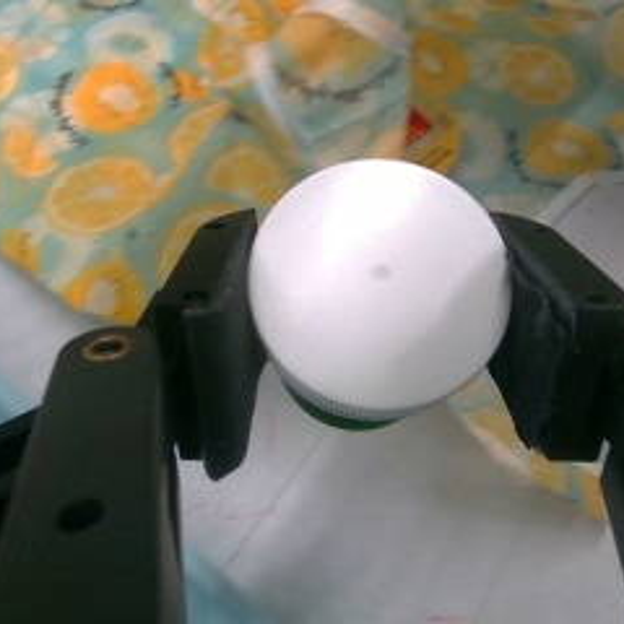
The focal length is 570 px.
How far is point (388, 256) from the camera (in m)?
0.083
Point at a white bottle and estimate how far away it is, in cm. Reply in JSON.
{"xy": [375, 308], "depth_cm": 8.0}
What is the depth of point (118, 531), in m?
0.045
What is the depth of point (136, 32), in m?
0.310
